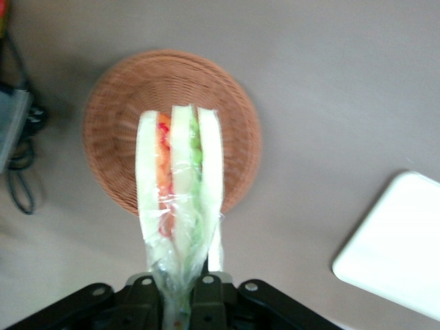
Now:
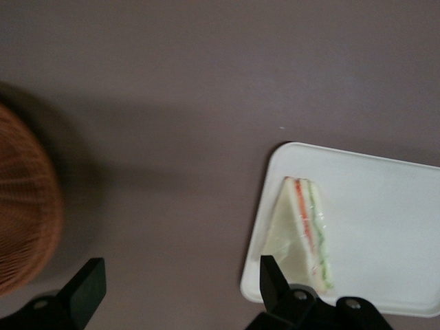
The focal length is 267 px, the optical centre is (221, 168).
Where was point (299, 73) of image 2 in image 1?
[438, 124]
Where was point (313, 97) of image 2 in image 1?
out of view
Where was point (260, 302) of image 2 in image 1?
[341, 280]
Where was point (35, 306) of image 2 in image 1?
on the gripper
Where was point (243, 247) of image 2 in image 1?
[344, 237]
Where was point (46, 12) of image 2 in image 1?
[282, 37]
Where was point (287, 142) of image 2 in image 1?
[409, 170]
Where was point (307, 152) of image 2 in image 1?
[420, 181]
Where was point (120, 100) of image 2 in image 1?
[305, 110]
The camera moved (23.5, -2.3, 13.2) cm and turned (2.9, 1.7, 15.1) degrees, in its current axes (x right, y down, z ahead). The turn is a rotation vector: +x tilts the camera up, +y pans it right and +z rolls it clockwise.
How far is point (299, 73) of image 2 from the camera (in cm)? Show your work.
In image 1: (438, 124)
Lens distortion: small
With the camera's turn undone = (438, 124) rotated by (-2.9, -1.7, -15.1) degrees = (406, 86)
Disparity in x = 406 − 299 = 107 px
Pixels from centre = 406 − 221 = 185 px
Depth = (focal length × move right − pixels from centre × move ahead) / disparity = (267 × 23.5 − 185 × 13.2) / 107 = (6274.5 − 2442) / 107 = 3832.5 / 107 = 35.8 cm
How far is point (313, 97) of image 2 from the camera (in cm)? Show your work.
In image 1: out of view, so can't triangulate
Depth by eye ≈ 36.1 cm
